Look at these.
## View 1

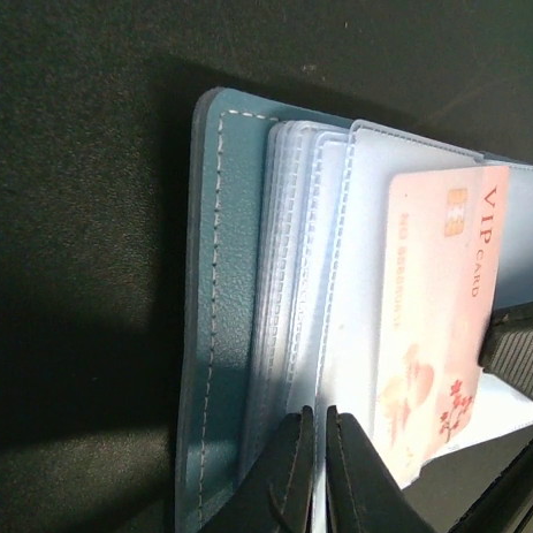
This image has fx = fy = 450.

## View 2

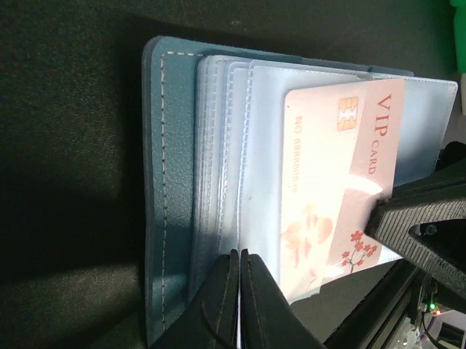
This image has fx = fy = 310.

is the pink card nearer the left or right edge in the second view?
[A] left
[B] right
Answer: [B]
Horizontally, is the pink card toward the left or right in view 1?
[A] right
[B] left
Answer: [A]
